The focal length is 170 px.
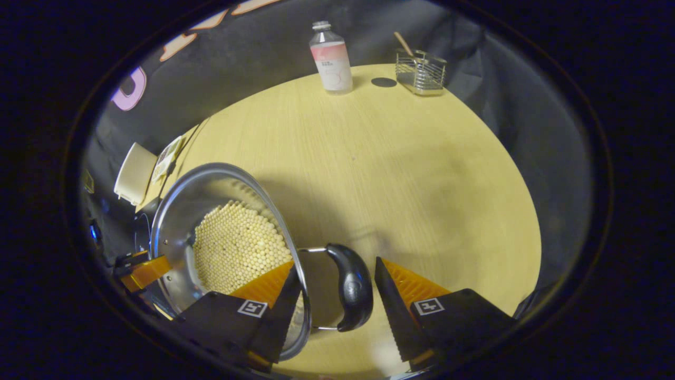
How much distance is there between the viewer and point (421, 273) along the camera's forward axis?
0.146 m

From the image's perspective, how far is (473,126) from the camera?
0.685 ft

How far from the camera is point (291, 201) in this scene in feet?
0.666

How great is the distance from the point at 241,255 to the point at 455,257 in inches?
10.17

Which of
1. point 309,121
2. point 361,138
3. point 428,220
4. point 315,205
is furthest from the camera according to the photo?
point 309,121

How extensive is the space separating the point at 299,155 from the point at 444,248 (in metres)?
0.230

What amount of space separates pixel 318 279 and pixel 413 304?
11.9cm

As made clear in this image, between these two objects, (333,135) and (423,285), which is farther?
(333,135)

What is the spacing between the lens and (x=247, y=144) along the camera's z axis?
0.265 m

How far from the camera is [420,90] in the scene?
9.14 inches

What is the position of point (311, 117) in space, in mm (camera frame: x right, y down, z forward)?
(-46, -150, 264)

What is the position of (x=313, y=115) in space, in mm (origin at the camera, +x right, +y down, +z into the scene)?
(-43, -156, 266)

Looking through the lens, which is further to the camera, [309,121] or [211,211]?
[309,121]

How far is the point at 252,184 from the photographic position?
129 millimetres

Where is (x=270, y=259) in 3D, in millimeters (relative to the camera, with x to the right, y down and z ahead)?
(-78, 86, 170)

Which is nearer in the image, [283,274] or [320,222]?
[283,274]

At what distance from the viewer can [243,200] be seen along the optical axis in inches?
7.71

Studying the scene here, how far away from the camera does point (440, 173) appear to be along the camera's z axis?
0.186 metres

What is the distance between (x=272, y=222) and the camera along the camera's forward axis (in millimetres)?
185

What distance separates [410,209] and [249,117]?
0.376 meters

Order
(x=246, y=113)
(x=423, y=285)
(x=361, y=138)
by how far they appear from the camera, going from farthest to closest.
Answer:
(x=246, y=113) → (x=361, y=138) → (x=423, y=285)

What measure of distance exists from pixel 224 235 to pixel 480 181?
0.368 metres
